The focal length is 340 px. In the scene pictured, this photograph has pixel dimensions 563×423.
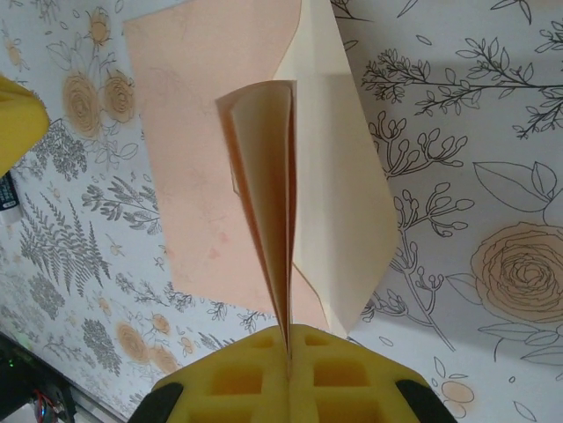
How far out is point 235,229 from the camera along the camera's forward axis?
0.610ft

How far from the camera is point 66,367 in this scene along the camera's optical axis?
39.7cm

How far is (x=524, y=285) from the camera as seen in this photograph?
12.3cm

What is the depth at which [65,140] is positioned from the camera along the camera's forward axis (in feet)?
0.807

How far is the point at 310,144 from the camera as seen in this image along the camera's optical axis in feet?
0.483

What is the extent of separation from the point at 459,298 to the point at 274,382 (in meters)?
0.102

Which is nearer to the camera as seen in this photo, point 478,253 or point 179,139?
point 478,253

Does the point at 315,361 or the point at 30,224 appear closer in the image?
the point at 315,361

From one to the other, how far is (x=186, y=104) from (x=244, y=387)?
0.475 ft

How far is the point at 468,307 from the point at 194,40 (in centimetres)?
16.8

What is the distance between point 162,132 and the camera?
192mm

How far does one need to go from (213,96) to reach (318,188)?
6.8 cm

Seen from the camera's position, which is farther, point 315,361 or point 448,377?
point 448,377

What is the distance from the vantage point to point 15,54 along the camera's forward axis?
0.799 ft

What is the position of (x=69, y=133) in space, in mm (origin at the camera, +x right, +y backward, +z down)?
(-152, -240, -55)

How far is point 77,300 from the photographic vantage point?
12.61 inches

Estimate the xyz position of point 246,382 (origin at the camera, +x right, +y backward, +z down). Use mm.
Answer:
(-8, -73, 36)
